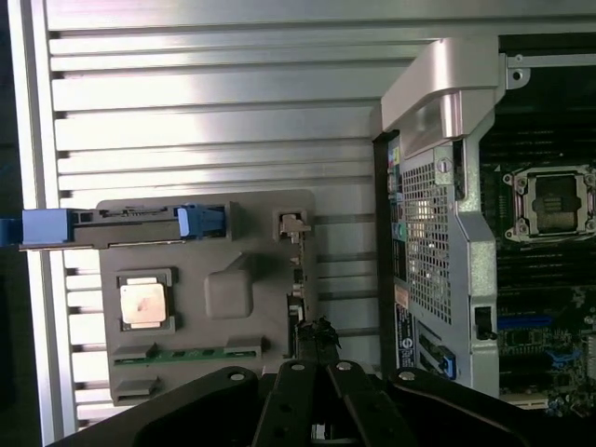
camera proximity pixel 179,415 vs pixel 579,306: pixel 179,415
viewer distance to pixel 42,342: 37.5 cm
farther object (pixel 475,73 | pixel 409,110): pixel 409,110
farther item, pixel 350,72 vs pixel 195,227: pixel 350,72
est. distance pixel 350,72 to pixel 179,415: 36.4 cm
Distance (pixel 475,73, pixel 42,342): 45.3 cm
